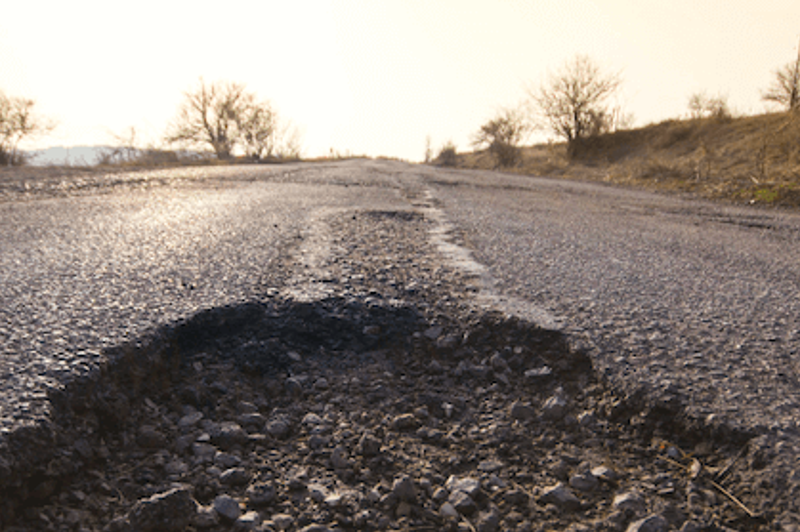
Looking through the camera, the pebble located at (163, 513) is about 65.3 cm away.
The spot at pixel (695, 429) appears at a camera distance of 72.5 cm.
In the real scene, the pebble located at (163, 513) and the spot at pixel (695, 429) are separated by 56.2 cm, point to point.
